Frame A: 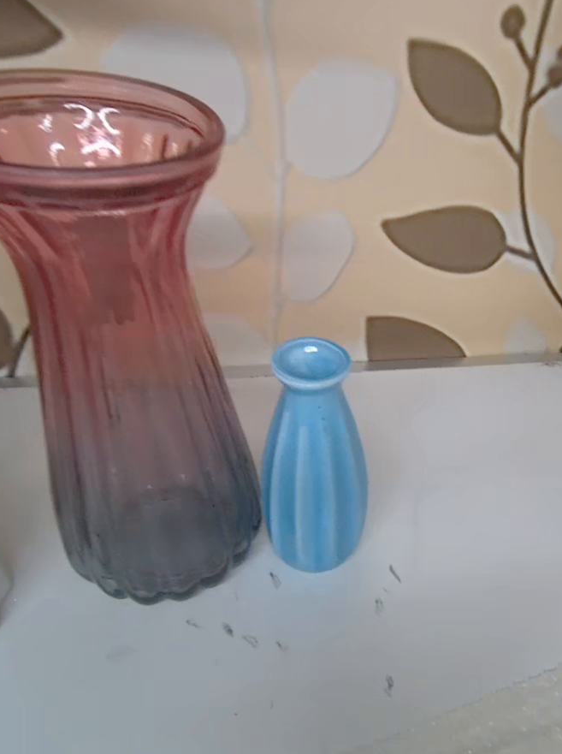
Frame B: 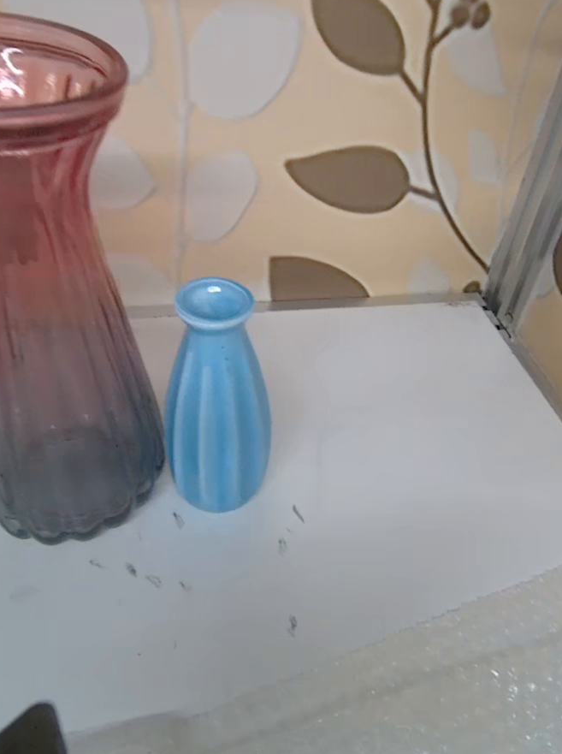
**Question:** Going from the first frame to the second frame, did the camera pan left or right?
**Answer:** right

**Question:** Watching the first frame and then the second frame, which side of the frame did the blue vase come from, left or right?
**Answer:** right

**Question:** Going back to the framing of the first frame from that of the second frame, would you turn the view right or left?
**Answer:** left

